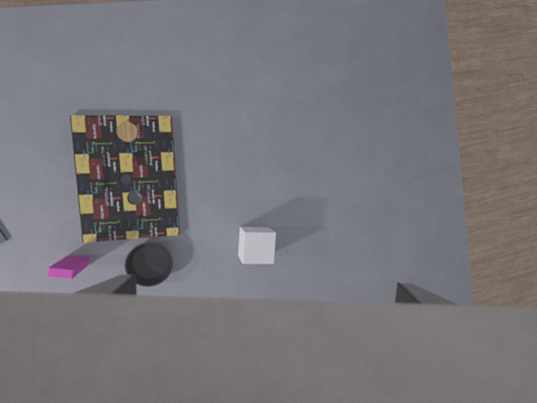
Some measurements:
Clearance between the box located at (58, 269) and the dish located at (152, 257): 0.050m
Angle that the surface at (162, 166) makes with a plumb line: 90°
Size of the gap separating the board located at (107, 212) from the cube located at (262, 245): 0.092m
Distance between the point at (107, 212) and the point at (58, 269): 0.093m
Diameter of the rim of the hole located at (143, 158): 0.023m
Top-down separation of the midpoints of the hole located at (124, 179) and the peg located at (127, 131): 0.066m
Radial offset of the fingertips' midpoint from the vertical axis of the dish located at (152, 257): 0.124m
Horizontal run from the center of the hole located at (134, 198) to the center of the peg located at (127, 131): 0.093m
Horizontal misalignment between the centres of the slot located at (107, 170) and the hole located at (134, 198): 0.051m
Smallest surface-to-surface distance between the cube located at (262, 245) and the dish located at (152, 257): 0.099m
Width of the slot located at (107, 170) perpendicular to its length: 0.010m
